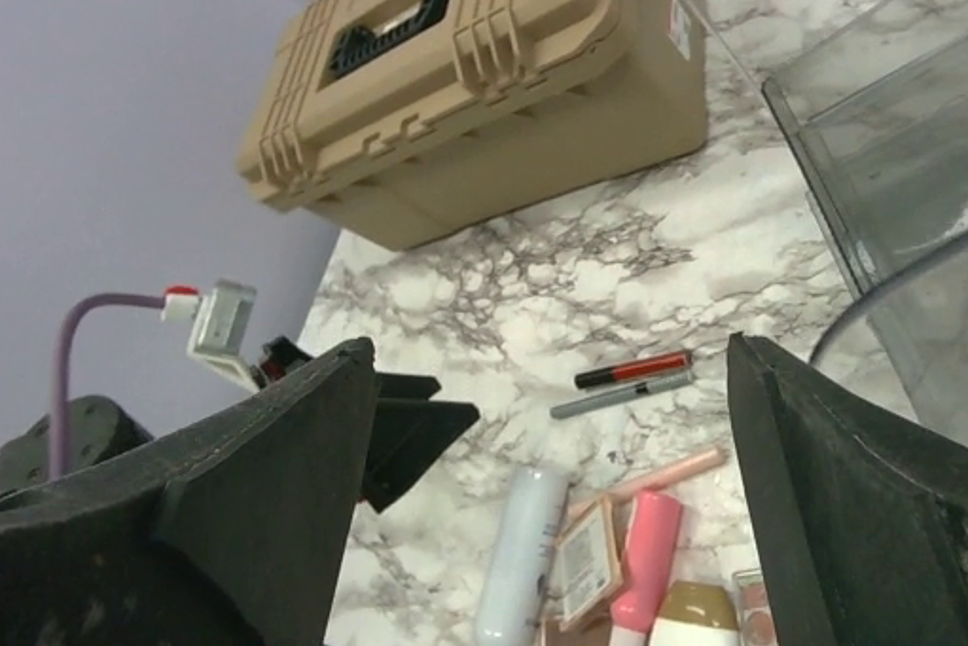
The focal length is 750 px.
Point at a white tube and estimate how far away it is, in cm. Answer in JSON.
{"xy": [516, 582], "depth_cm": 54.1}
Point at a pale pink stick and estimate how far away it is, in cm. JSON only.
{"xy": [684, 468], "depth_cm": 52.4}
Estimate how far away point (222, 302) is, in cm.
42.2
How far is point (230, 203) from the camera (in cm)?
92.7
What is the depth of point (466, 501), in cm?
64.2
